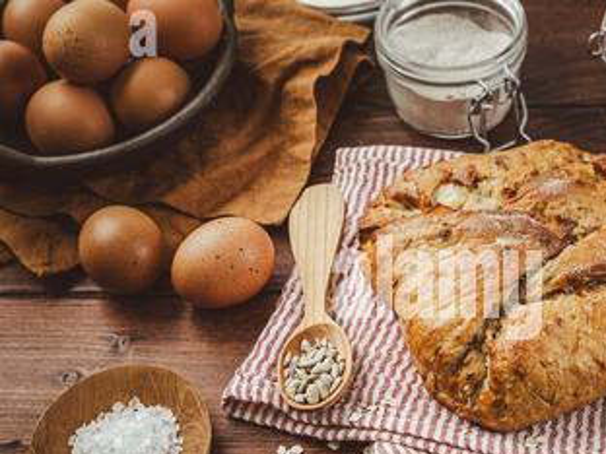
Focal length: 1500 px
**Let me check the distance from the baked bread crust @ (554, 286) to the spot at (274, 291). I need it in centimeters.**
19.1 centimeters.

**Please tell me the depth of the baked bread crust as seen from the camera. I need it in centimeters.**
81.9 centimeters.

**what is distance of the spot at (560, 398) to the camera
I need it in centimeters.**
80.8 centimeters.

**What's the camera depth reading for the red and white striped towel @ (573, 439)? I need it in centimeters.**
82.4 centimeters.

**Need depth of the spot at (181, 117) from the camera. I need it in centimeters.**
92.9 centimeters.

